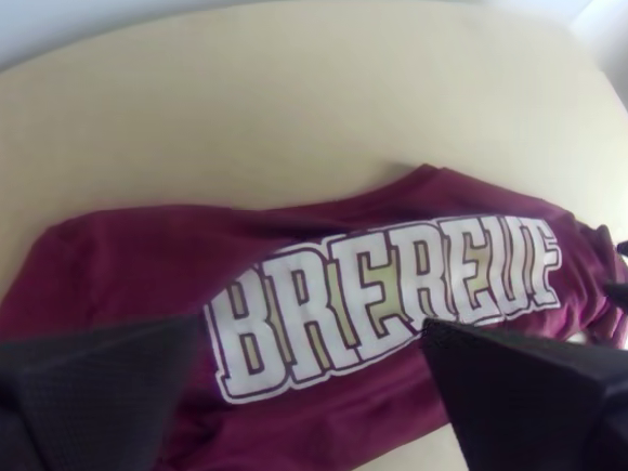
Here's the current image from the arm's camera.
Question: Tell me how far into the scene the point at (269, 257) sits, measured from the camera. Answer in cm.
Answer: 22.6cm

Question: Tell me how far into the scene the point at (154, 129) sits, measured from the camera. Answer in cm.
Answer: 25.6cm

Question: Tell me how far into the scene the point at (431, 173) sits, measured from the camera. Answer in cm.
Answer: 28.2cm

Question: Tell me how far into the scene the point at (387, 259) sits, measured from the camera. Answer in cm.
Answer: 24.4cm

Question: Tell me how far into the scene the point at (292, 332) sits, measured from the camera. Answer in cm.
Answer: 22.4cm

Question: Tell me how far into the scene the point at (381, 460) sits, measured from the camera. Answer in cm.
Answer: 22.1cm

